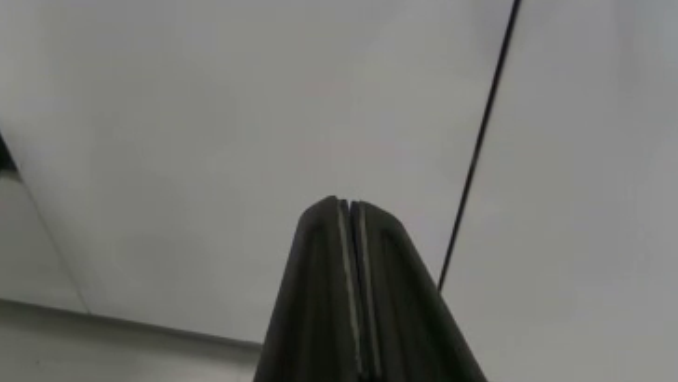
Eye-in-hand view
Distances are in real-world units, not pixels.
How far is point <323, 64> away from point <261, 127>? 7.9 centimeters
Please tell me the depth of point <362, 120> as seen from the camera. 45.6 centimeters
What is the depth value of point <323, 64>? 42.5 centimeters
So how far away from us is point <526, 129> in this picture? 45.1 centimeters
